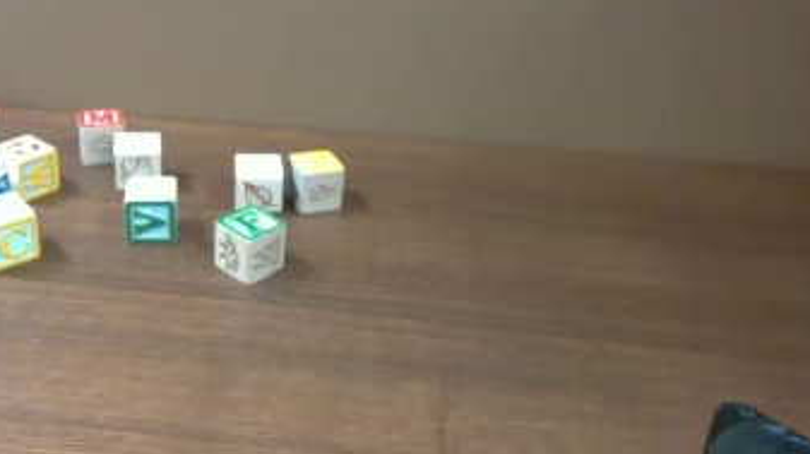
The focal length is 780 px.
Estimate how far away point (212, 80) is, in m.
0.628
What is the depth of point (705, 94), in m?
0.625
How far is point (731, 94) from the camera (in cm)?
62.5
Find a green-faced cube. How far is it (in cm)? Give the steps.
Location: (150, 190)
Edges: (151, 176), (151, 241)
Size in pixels = 241 - 176 = 65 px
Actual size ~ 3.9 cm
Distance from the camera = focal length * actual size / size in pixels = 780 * 3.9 / 65 = 46.8 cm
